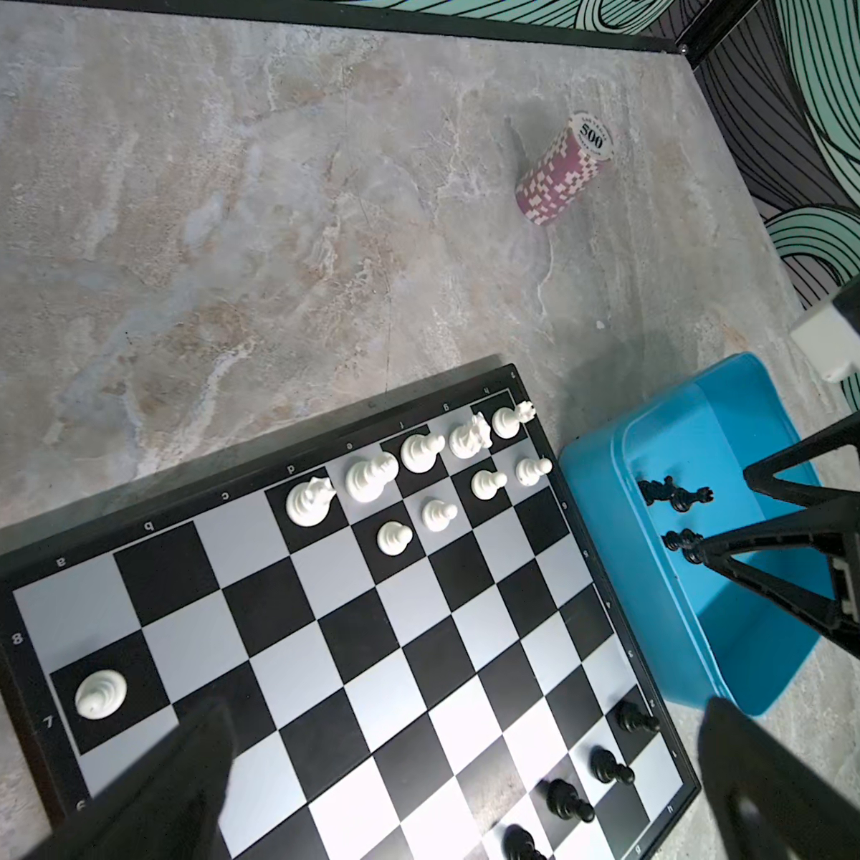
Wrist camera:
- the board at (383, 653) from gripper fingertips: 160mm
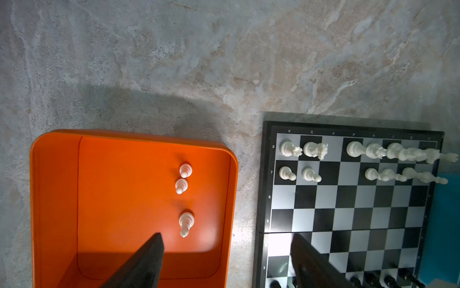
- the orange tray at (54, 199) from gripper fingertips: 188mm
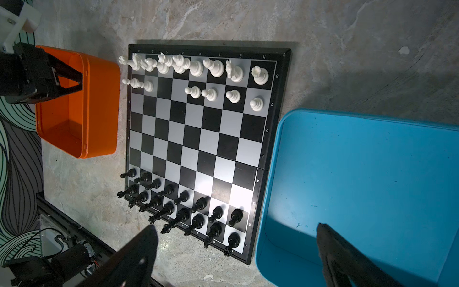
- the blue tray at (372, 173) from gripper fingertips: 178mm
